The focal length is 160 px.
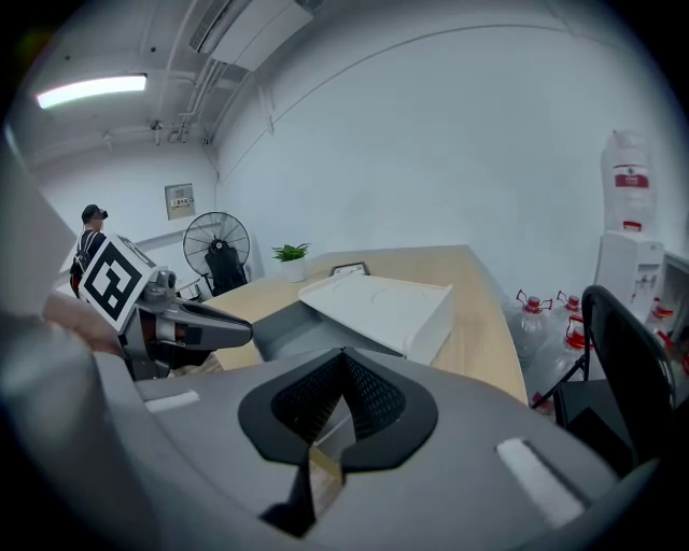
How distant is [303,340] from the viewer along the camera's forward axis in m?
0.278

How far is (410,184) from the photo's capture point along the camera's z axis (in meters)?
0.814

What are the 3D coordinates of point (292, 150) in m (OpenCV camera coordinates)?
(-0.452, -1.029, 1.175)

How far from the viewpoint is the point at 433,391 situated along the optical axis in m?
0.053

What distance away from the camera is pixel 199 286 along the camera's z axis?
1.975m

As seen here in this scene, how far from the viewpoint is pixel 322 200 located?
117.6cm

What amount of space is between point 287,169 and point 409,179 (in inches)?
41.43

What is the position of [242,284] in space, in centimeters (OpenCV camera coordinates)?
(-153.5, 22.5, 220.2)

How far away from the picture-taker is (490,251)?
683 millimetres

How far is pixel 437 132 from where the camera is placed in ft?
2.075

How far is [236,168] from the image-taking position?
5.726 feet

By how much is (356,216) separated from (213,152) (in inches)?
122.15

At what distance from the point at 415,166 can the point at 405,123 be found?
0.268 m

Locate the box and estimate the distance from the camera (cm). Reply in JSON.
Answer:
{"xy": [383, 306], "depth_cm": 22.5}

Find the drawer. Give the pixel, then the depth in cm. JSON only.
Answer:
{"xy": [282, 324], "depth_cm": 29.5}

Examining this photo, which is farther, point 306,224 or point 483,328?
point 306,224

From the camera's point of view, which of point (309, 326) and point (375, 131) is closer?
point (309, 326)

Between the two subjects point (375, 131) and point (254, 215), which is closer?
point (375, 131)

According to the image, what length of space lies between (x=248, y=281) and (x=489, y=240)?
9.562 feet
